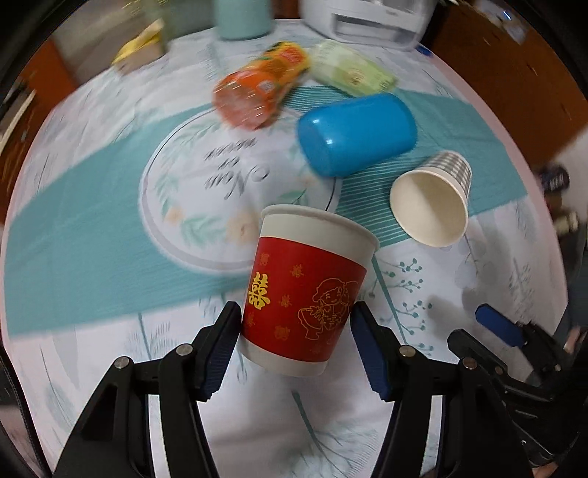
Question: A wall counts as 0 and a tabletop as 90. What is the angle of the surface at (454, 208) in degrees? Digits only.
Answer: 17

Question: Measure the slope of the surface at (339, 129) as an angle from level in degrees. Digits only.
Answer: 24

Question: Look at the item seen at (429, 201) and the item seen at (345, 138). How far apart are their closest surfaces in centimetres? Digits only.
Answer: 2.1

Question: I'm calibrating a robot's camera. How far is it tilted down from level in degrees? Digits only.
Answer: 71

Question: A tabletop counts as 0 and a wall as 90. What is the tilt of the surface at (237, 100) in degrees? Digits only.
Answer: 89

